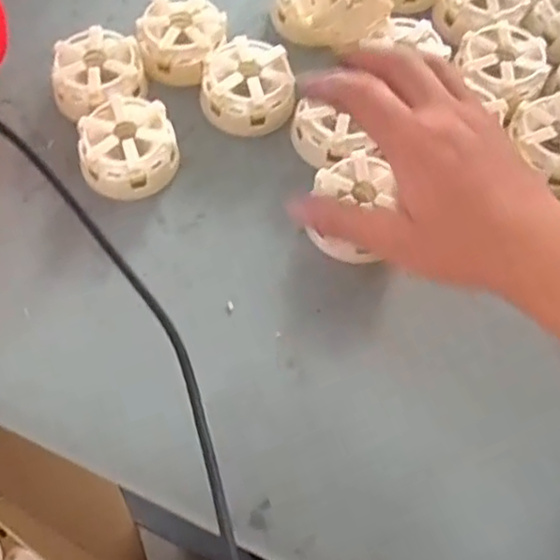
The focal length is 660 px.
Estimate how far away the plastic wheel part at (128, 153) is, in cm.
44.9
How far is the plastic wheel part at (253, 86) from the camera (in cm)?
47.1
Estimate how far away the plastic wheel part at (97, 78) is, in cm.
48.1
